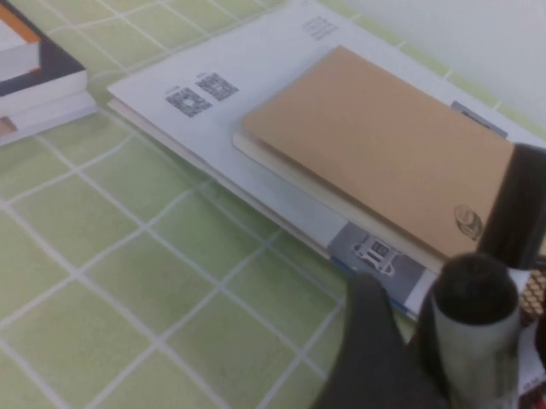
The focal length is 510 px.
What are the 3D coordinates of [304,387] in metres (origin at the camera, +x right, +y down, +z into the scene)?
(0.016, 0.075, 0.218)

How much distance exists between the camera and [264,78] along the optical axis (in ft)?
1.091

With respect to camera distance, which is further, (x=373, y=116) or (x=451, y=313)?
(x=373, y=116)

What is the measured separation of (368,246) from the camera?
25.4 centimetres

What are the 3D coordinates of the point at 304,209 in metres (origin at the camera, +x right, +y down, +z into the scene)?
(0.019, -0.001, 0.261)

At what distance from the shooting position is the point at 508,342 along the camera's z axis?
105 mm

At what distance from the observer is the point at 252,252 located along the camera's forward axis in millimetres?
259

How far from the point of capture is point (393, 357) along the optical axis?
7.7 centimetres

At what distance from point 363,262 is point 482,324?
14.5 cm

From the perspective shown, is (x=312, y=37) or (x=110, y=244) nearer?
(x=110, y=244)

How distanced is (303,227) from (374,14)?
0.307 m

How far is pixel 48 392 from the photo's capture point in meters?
0.190

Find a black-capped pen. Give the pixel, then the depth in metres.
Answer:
(473,327), 0.103 metres

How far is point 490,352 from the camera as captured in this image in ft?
0.346

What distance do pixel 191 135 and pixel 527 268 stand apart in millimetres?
187

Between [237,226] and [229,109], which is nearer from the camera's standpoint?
[237,226]

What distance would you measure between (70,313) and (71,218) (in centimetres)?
5.1

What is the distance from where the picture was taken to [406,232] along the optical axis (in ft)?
0.839
